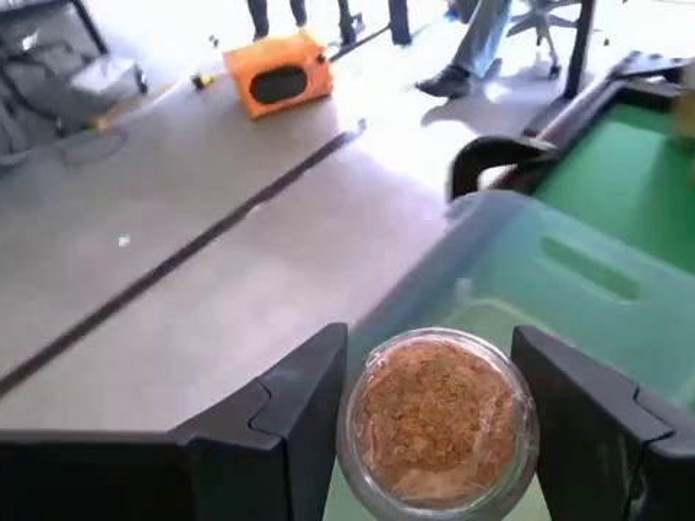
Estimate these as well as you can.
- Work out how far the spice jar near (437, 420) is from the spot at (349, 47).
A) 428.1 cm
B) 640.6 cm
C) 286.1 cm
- C) 286.1 cm
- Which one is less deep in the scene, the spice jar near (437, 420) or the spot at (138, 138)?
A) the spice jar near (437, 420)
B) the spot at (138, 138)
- A) the spice jar near (437, 420)
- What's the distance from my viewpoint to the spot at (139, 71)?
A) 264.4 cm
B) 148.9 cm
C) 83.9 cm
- A) 264.4 cm
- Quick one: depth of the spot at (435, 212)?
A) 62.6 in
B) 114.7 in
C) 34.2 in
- A) 62.6 in
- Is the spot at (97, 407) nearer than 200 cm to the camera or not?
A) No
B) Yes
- B) Yes
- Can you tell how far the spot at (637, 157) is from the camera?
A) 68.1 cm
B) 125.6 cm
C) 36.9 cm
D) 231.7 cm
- C) 36.9 cm
